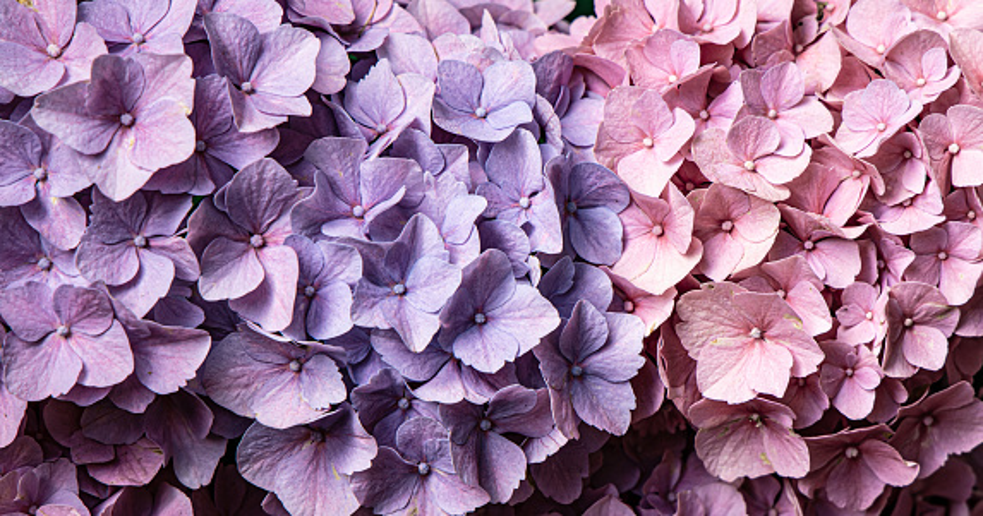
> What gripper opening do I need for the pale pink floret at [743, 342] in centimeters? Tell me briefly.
Side to side, the width of the pale pink floret at [743, 342] is about 4.0 centimetres.
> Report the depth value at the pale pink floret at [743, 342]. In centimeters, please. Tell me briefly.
The camera is separated from the pale pink floret at [743, 342] by 35.8 centimetres.
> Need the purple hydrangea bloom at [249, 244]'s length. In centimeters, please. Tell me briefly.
The estimate for the length of the purple hydrangea bloom at [249, 244] is 3.9 centimetres.
